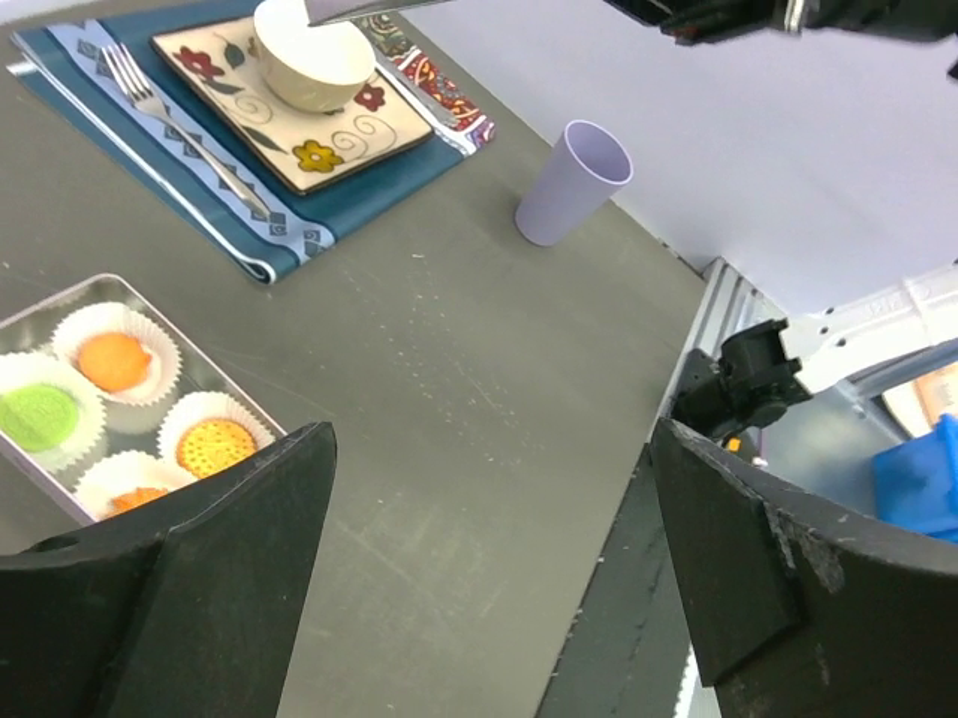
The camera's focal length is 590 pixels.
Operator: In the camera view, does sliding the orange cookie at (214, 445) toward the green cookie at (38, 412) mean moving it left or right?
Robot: Left.
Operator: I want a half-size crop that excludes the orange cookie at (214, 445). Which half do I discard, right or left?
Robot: Left.
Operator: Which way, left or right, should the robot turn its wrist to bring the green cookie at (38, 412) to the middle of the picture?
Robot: Left.
